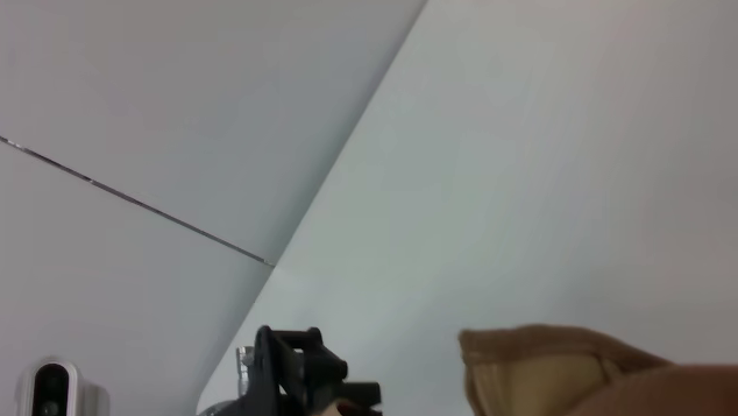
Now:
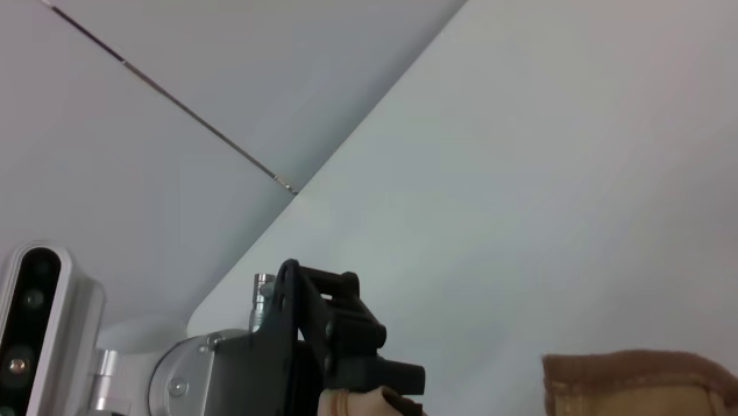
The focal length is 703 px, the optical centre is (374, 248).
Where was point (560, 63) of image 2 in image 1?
[478, 103]
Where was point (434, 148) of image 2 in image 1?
[385, 200]
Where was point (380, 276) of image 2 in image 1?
[358, 327]
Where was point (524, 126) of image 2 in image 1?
[457, 165]
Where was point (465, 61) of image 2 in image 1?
[398, 116]
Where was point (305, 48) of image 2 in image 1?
[254, 134]
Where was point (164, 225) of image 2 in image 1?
[156, 321]
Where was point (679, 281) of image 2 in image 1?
[606, 277]
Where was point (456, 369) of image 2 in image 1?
[437, 398]
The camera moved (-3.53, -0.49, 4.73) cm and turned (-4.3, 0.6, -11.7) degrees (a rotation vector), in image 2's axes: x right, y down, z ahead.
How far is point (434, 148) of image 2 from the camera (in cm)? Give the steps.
In image 1: (385, 200)
Lens distortion: small
Without the rotation = (385, 200) rotated by (4.3, -0.6, 11.7) degrees = (393, 150)
Parallax in x = 393 - 434 = -41 px
Pixels from centre = 393 - 374 = 19 px
Depth = (focal length * move right - pixels from centre * move ahead) / parallax = (703 * (-3.53) - 19 * 4.73) / (-41) = (-2481.59 - 89.87) / (-41) = -2571.46 / (-41) = 62.7 cm
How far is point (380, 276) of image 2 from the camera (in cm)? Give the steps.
In image 1: (358, 327)
Lens distortion: small
Without the rotation = (358, 327) rotated by (4.3, -0.6, 11.7) degrees = (341, 269)
Parallax in x = 341 - 380 = -39 px
Pixels from centre = 341 - 374 = -33 px
Depth = (focal length * move right - pixels from centre * move ahead) / parallax = (703 * (-3.53) - (-33) * 4.73) / (-39) = (-2481.59 - (-156.09)) / (-39) = -2325.5 / (-39) = 59.6 cm
